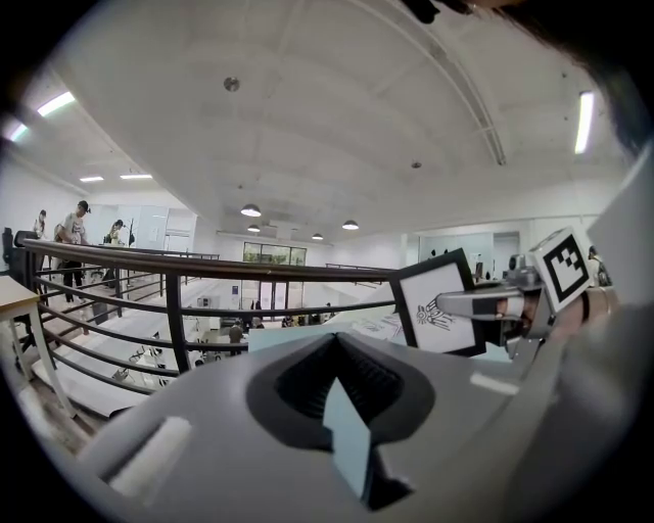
Work out which of the spot at [296, 184] and the spot at [432, 154] is closer to the camera. Answer: spot at [432, 154]
What's the z-distance of the spot at [366, 344] from the camera, in cm? Digits only. Answer: 9
Measure the straight-line distance from the spot at [293, 338] to the spot at [296, 184]. Answer in cm. Digits only. Answer: 411
In this image, which is closer: the spot at [293, 338] or the spot at [381, 145]? Answer: spot at [293, 338]
How far away does the spot at [375, 150] sit from the point where this was shot, in cm? Digits only. Answer: 262
i need the depth for the spot at [465, 289]
Answer in cm. Digits only. Answer: 15
Now find how far the spot at [381, 145] is from the spot at [375, 150]. Answer in cm. Digits only. Answer: 18
